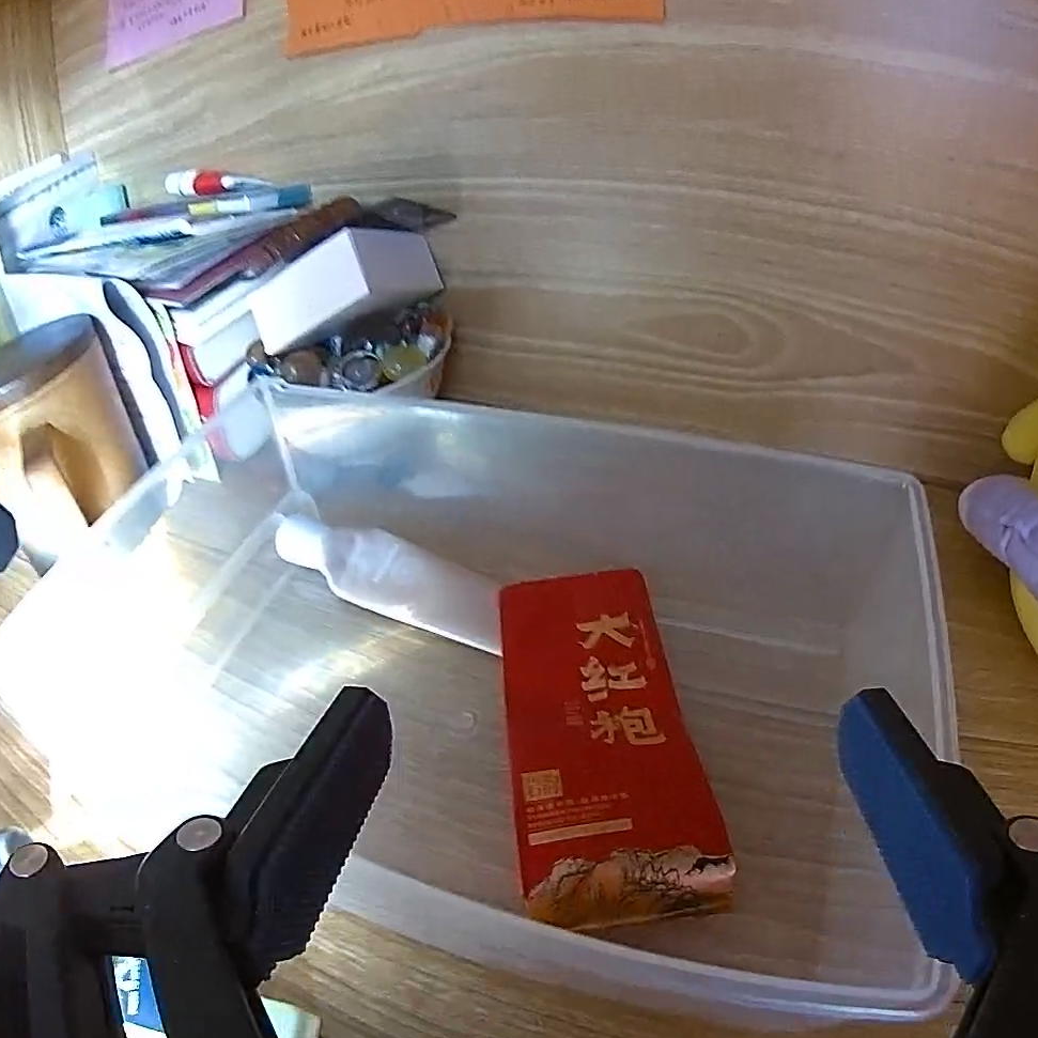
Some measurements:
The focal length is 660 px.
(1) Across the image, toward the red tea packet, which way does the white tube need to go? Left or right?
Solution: Right
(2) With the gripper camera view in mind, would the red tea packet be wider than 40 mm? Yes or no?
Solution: Yes
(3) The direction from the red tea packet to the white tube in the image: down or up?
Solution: Up
